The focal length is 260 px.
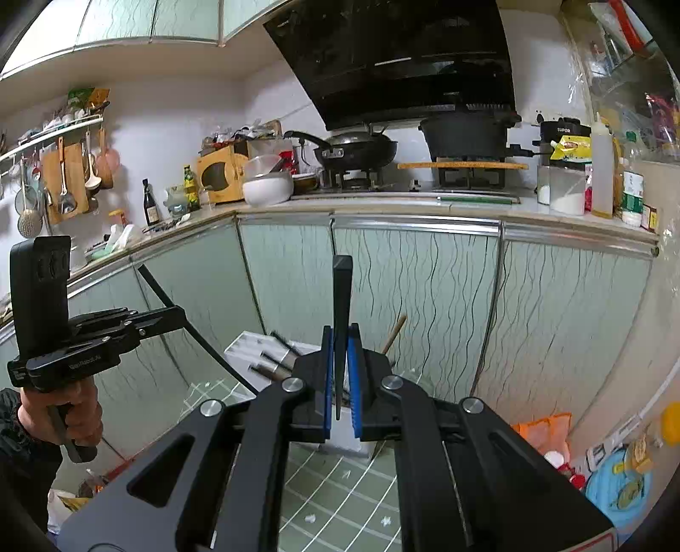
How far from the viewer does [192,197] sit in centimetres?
123.6

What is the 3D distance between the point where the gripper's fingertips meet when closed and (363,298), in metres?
0.645

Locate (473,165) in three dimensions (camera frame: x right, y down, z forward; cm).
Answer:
(37.2, -28.9, 60.3)

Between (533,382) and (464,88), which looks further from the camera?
(464,88)

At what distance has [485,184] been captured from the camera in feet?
2.368

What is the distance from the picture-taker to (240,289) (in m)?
1.037

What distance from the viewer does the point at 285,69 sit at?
119.8 cm

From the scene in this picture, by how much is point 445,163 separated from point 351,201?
0.292 meters

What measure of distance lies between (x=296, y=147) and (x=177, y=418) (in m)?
1.480

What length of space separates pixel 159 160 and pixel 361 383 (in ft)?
5.021

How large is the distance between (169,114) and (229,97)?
454 mm

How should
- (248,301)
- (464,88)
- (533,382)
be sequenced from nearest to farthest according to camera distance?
(533,382) < (464,88) < (248,301)

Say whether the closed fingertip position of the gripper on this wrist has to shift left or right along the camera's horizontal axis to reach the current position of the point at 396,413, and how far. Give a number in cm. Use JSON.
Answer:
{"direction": "right", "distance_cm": 1.7}

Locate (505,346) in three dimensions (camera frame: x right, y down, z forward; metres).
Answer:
(0.428, 0.192, 0.547)

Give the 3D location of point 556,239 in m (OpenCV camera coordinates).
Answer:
(0.457, -0.066, 0.400)

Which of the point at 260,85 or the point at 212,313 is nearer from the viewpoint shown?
the point at 212,313

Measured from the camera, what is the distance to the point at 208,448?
50 millimetres

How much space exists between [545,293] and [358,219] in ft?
1.651

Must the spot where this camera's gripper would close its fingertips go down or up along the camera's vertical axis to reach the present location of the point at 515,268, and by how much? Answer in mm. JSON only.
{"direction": "up", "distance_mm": 42}

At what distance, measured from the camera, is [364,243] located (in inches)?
27.32

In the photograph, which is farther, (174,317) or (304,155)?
(304,155)

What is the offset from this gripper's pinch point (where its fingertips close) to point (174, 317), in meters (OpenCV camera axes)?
(-0.133, 0.001, 0.050)

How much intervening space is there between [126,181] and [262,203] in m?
0.842

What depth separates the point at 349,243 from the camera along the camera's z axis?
2.364ft

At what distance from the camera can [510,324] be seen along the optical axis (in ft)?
1.717

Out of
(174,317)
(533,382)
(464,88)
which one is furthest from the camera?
(464,88)

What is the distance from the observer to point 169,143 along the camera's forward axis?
110.3cm
